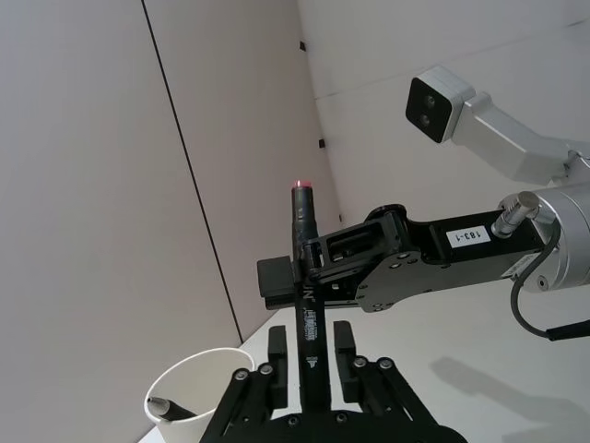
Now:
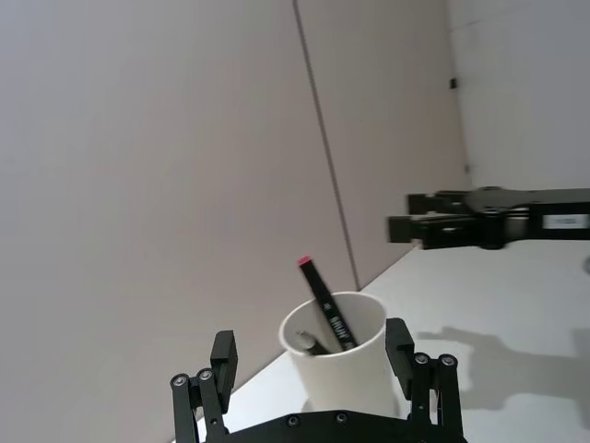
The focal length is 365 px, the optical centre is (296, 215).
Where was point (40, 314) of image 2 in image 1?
out of view
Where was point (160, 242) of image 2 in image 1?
[0, 316]
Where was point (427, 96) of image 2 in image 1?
[299, 154]
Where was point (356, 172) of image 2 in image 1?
[232, 226]
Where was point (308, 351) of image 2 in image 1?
[163, 417]
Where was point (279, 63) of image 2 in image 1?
[148, 125]
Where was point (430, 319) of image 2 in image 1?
hidden
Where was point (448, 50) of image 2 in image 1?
[315, 115]
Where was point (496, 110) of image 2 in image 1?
[358, 167]
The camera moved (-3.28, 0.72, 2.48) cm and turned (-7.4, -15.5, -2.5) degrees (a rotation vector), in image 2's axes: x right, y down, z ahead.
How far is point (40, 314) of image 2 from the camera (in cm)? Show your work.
Match in image 1: out of view, so can't triangulate
Depth ≈ 27.6 cm
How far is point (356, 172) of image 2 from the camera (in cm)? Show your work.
Match in image 1: (232, 226)
Lens distortion: small
With the camera's turn undone = (232, 226) rotated by (7.4, 15.5, 2.5) degrees = (332, 178)
Disparity in x = 332 − 356 = -24 px
Pixels from centre = 332 − 296 = 36 px
Depth = (focal length × move right − pixels from centre × move ahead) / disparity = (365 × (-3.28) − 36 × 2.48) / (-24) = (-1197.2 − 89.28) / (-24) = -1286.48 / (-24) = 53.6 cm
